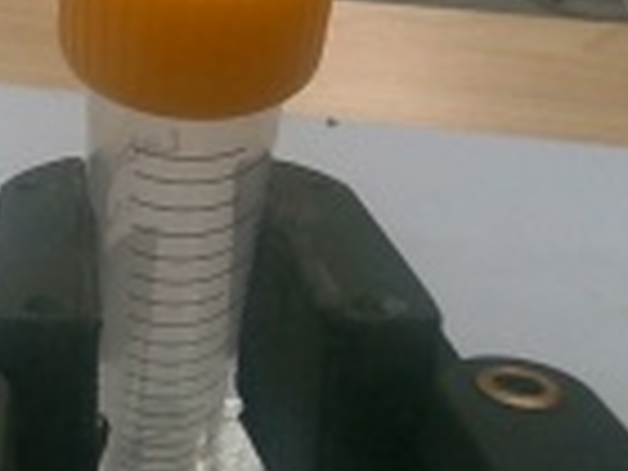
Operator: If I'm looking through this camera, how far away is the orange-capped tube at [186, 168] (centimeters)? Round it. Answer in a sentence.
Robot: Along the camera's viewing axis, the orange-capped tube at [186, 168] is 7 cm out.
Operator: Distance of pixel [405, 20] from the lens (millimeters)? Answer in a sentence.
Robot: Seen from the camera, pixel [405, 20] lies at a depth of 385 mm.
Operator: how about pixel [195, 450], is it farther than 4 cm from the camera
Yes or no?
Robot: yes
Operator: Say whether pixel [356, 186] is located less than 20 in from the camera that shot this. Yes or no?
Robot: yes
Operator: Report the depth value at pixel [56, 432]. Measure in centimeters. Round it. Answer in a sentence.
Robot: Pixel [56, 432] sits 8 cm from the camera.
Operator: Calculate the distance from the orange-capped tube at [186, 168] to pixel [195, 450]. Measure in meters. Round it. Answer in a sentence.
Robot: As the crow flies, the orange-capped tube at [186, 168] to pixel [195, 450] is 0.04 m.
